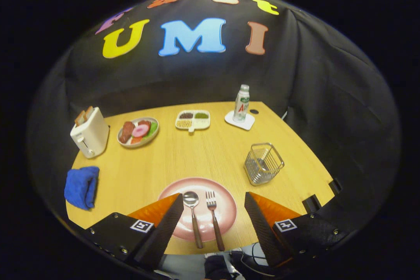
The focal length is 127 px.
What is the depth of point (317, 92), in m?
0.55
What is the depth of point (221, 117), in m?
0.62
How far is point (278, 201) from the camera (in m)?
0.29
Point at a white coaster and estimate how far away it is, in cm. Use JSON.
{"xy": [236, 121], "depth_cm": 58.7}
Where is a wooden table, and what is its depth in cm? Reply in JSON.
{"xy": [205, 155], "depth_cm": 40.5}
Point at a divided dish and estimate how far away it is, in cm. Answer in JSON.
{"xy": [192, 119], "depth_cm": 55.0}
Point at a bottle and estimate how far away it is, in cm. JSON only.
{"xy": [241, 104], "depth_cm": 54.1}
